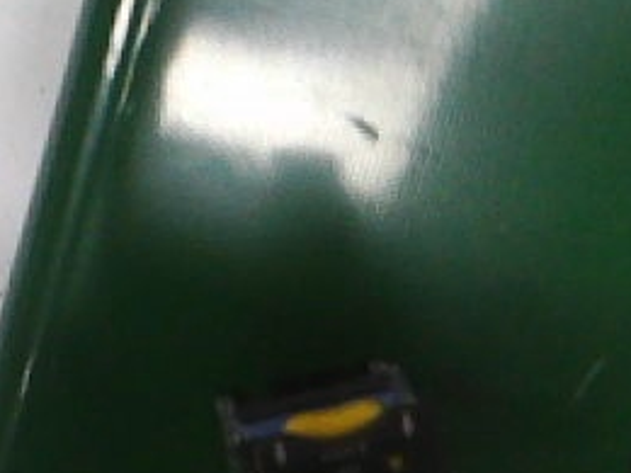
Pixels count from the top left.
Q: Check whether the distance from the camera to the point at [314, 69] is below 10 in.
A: yes
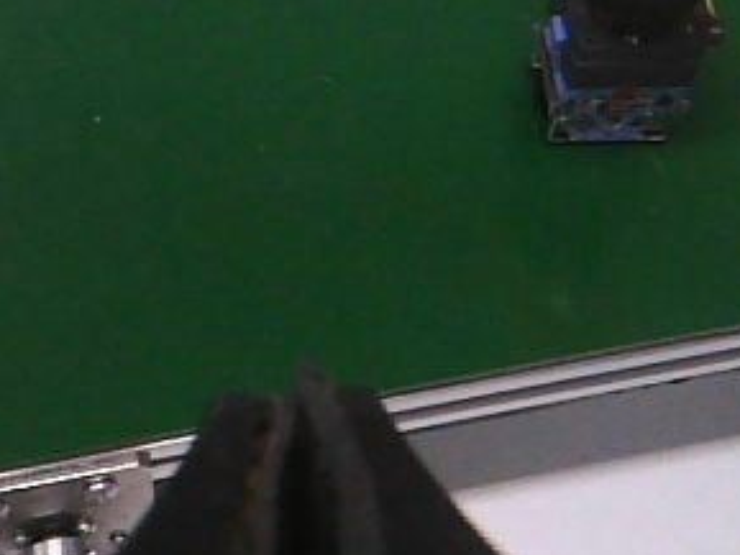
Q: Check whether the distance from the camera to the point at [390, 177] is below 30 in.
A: yes
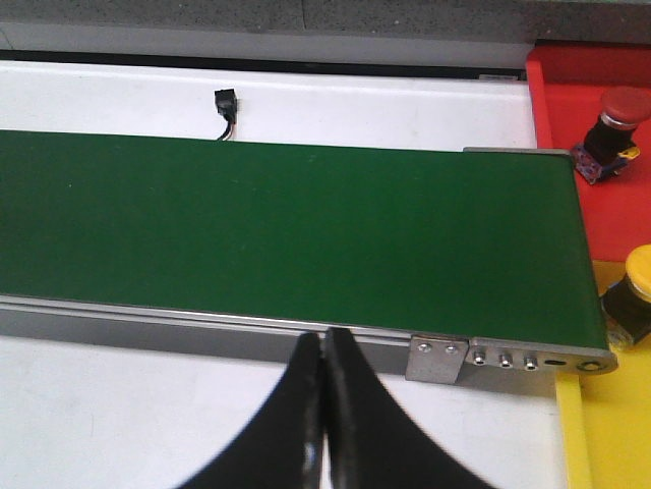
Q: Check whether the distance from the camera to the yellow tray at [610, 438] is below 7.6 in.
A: no
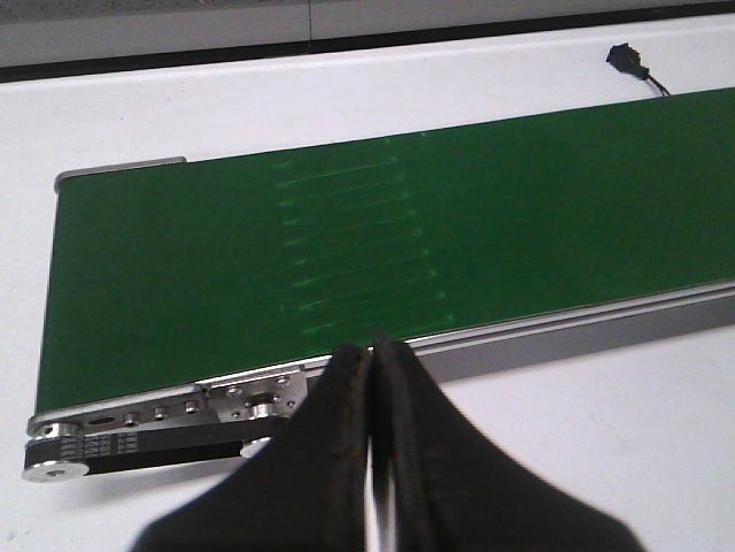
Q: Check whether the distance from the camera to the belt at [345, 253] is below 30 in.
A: yes
